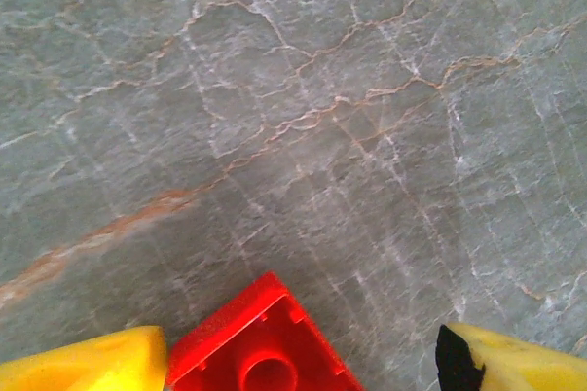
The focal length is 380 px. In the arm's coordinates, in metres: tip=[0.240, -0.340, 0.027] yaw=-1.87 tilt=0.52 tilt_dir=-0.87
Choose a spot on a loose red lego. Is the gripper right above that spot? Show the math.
Loose red lego: pixel (269, 378)
Where the gripper would land: (297, 344)
Error right in the picture ≈ -0.008 m
Error up in the picture ≈ -0.006 m
Picture right, in the arm's axes = (cos(yaw), sin(yaw)) = (cos(-1.87), sin(-1.87)) = (-0.295, -0.956)
Picture up, in the arm's axes = (-sin(yaw), cos(yaw)) = (0.956, -0.295)
Move = error right * picture right + error up * picture up = -0.008 * (-0.295, -0.956) + (-0.006) * (0.956, -0.295) = (-0.003, 0.009) m
Goal = tip + move = (0.240, -0.340) + (-0.003, 0.009) = (0.237, -0.331) m
Length of the move = sqrt((-0.003)^2 + 0.009^2) = 0.009 m
Lined up (within 0.02 m)? 0.009 < 0.02, so yes
